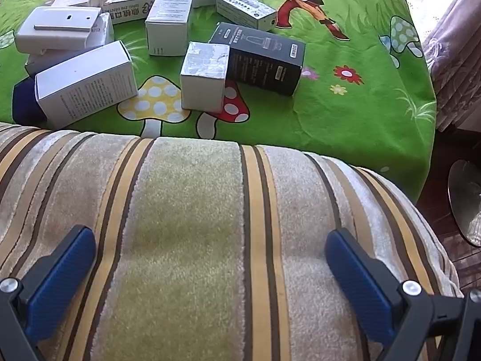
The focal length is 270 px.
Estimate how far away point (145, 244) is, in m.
0.109
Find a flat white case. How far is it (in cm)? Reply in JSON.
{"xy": [56, 25], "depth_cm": 21.1}
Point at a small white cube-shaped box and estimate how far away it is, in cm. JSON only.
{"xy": [204, 76], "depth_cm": 19.5}
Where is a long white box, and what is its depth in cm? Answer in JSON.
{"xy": [86, 85], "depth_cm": 20.0}
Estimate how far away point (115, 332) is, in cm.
7.9
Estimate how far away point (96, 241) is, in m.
0.109
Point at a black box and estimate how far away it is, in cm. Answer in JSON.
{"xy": [262, 58], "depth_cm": 21.9}
